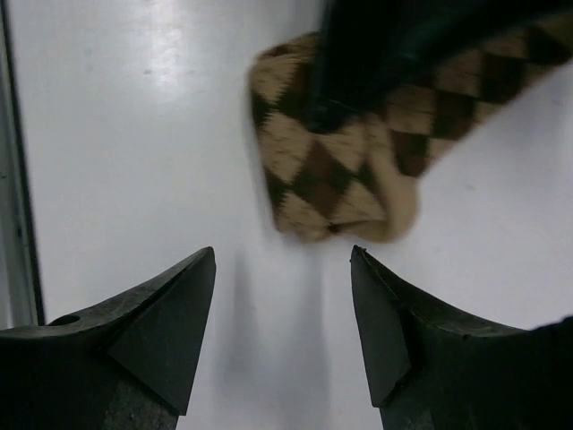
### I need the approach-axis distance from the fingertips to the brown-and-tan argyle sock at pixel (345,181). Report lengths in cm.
3.4 centimeters.

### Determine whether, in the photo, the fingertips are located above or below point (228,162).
Below.

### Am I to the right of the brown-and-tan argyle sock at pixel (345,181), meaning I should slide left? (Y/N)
N.

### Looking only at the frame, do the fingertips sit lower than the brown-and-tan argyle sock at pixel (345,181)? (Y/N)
Y.

